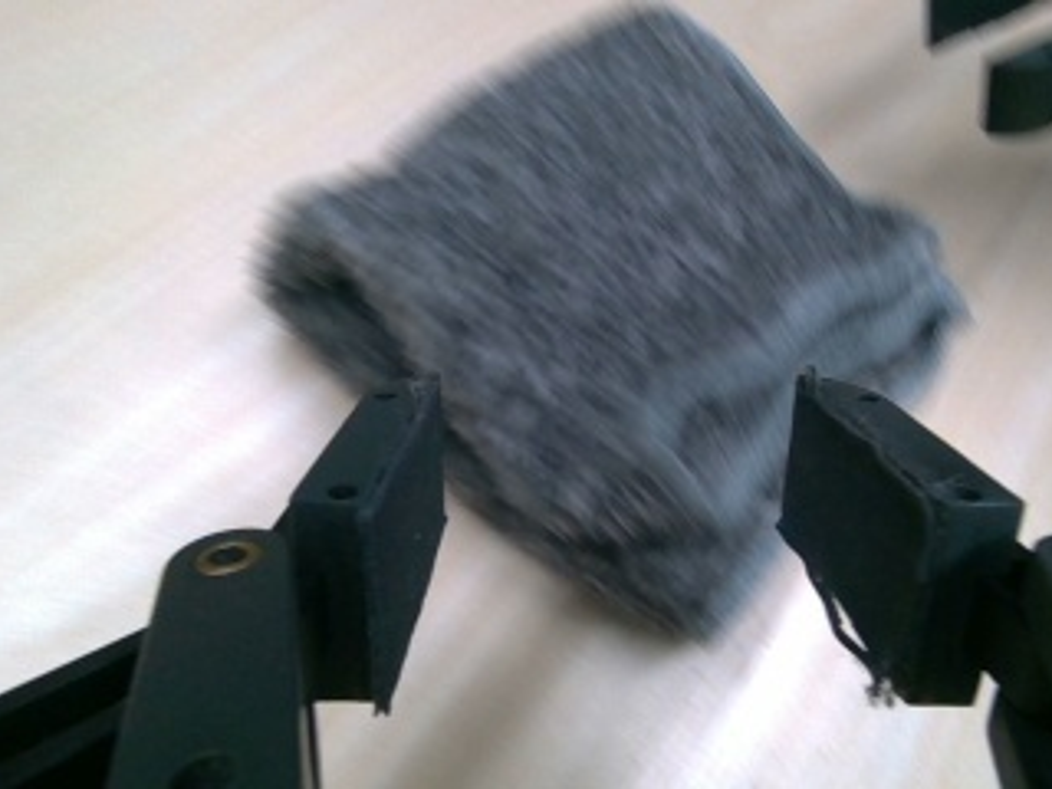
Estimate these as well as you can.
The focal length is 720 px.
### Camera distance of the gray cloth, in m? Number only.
0.175

